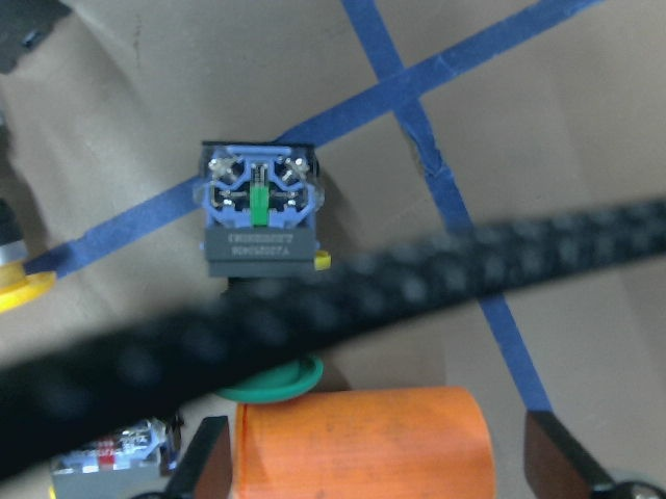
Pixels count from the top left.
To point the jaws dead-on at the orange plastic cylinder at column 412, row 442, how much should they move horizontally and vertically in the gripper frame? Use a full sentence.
Lining up the fingers on the orange plastic cylinder at column 412, row 442 means moving them 12 millimeters right and 3 millimeters down.
